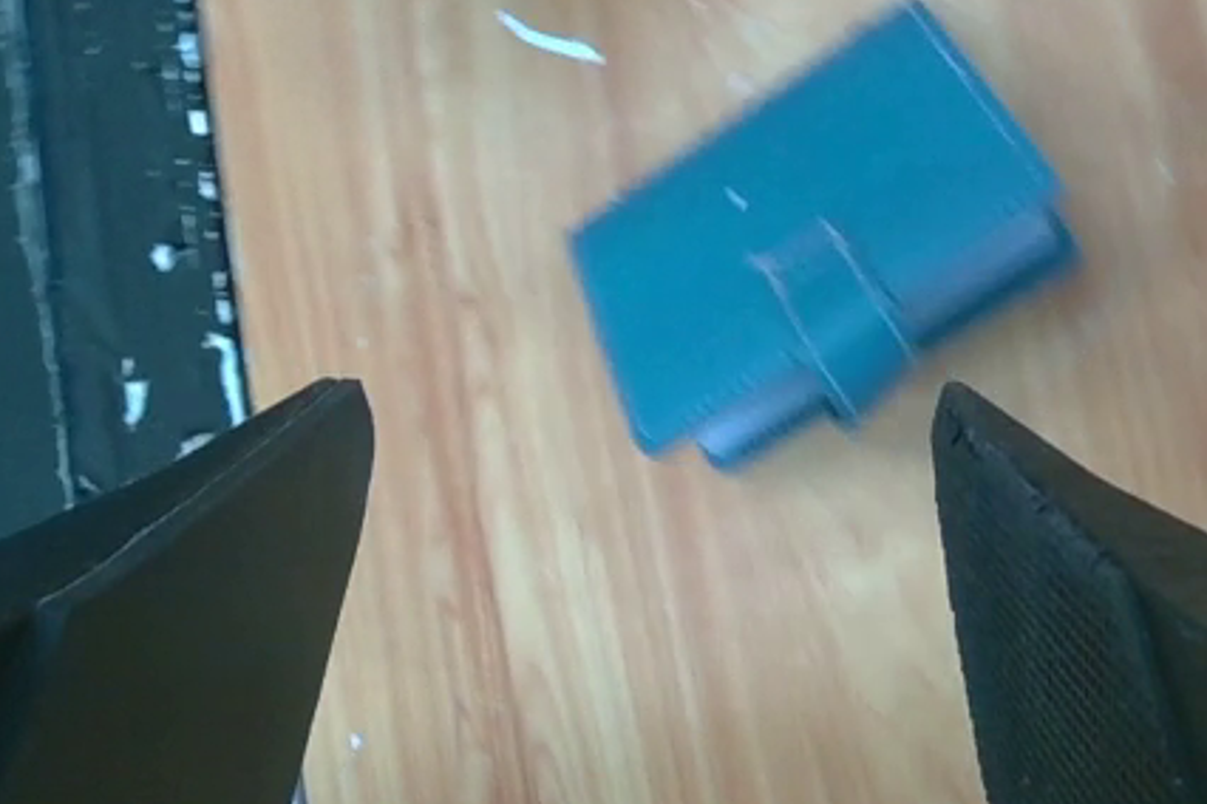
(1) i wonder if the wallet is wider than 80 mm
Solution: yes
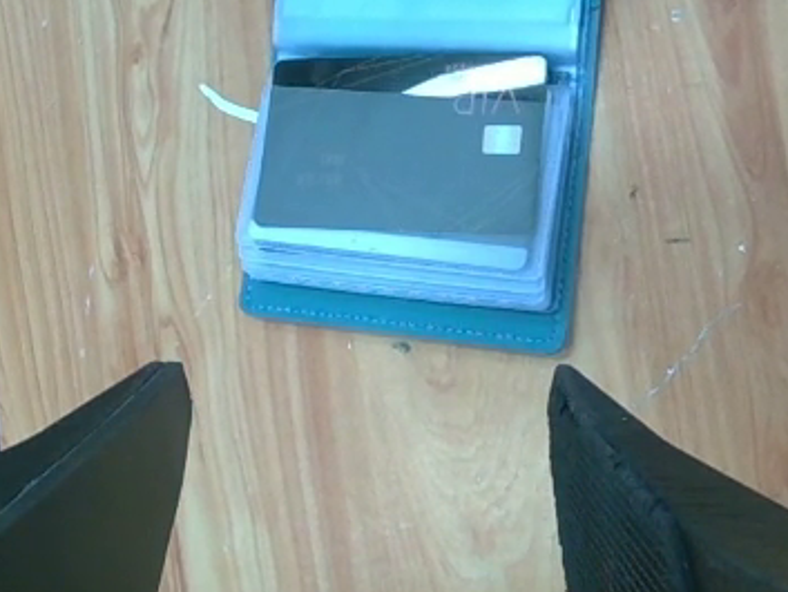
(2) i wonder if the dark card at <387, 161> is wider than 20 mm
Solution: yes
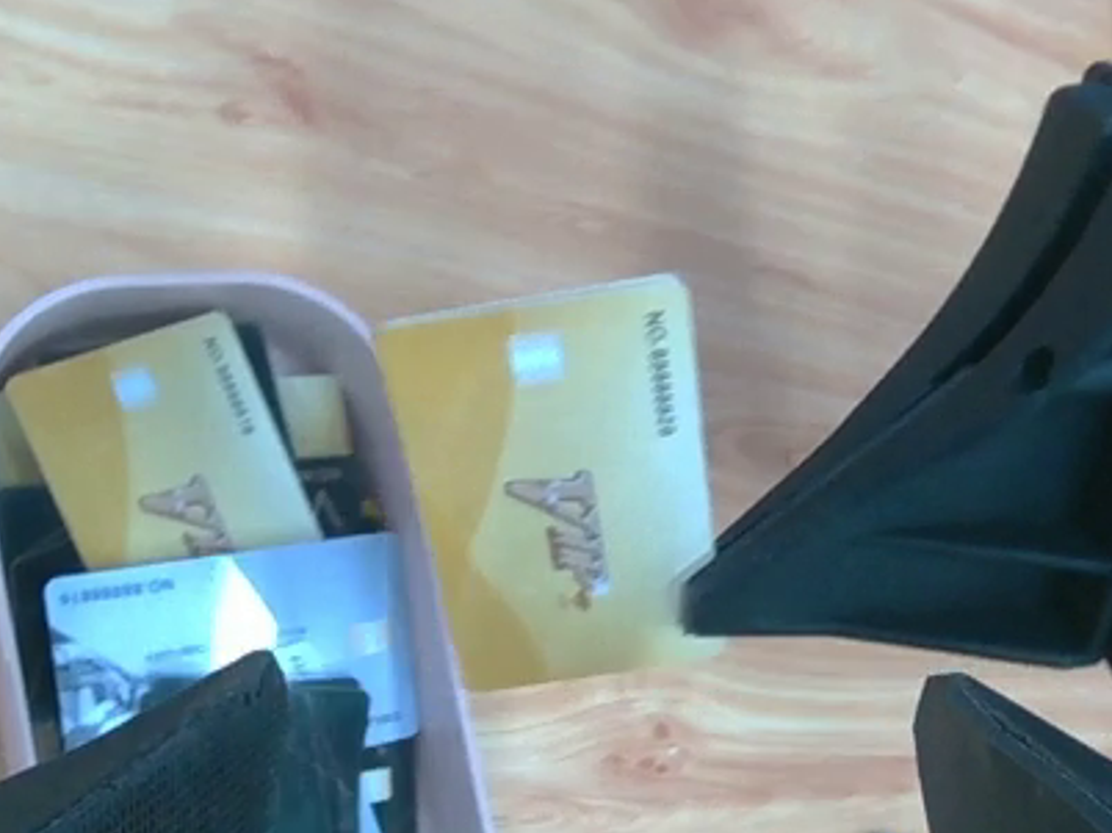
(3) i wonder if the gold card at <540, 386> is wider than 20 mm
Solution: yes
